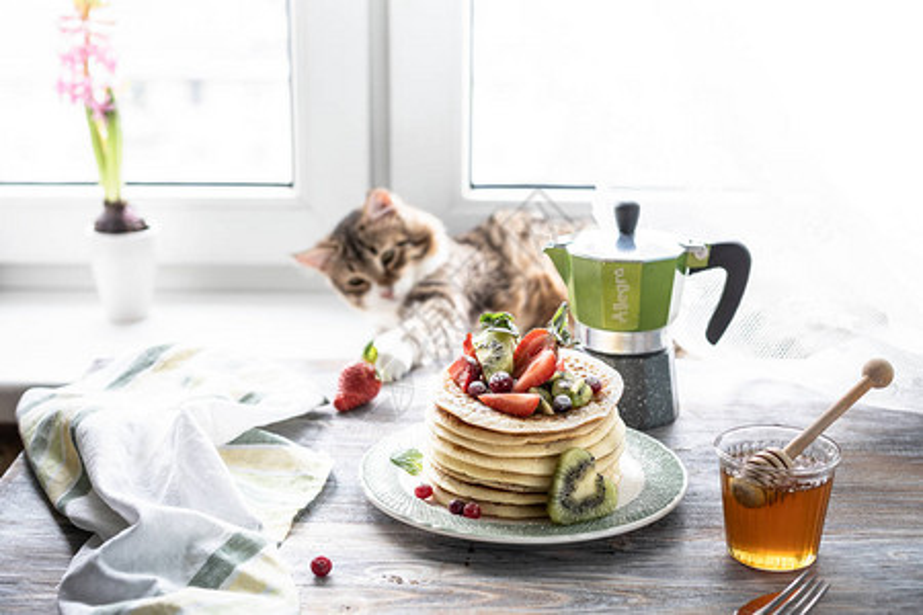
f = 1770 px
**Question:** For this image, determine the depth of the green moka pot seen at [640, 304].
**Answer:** 1.28 m

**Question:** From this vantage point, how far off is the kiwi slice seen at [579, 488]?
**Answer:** 1.13 m

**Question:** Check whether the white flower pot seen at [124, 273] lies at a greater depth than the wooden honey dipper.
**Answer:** yep

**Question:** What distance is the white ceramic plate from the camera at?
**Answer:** 1.17 m

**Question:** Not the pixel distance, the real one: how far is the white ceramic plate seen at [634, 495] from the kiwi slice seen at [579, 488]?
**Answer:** 0.06 m

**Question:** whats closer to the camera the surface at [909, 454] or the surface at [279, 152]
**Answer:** the surface at [909, 454]

